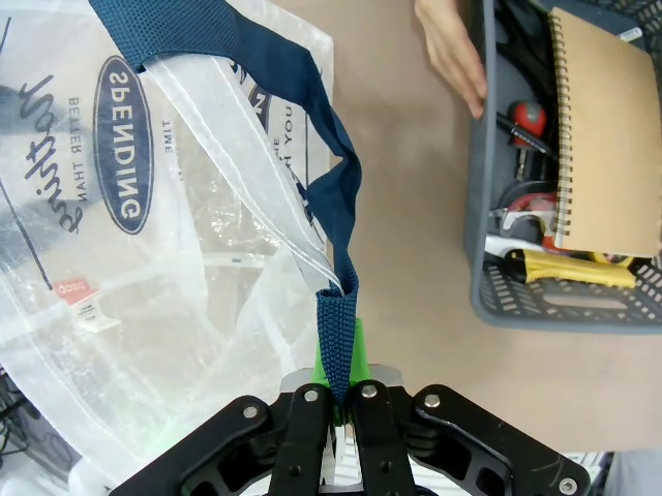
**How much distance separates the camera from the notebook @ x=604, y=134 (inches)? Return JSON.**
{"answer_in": 10.3}

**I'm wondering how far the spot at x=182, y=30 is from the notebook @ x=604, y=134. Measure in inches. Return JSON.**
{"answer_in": 13.7}

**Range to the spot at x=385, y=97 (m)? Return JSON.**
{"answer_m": 0.329}

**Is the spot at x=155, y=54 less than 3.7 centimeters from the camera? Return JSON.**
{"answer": false}

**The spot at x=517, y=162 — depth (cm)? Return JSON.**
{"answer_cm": 31.0}

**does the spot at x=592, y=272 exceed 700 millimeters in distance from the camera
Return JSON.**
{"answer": false}

